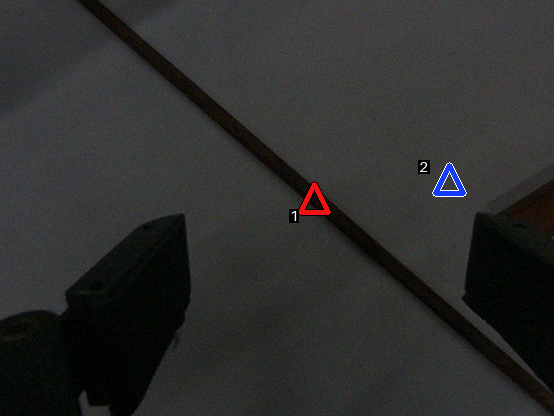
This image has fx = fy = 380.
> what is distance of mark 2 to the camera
0.130 meters
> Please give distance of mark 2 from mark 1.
0.049 meters
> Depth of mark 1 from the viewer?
0.127 meters
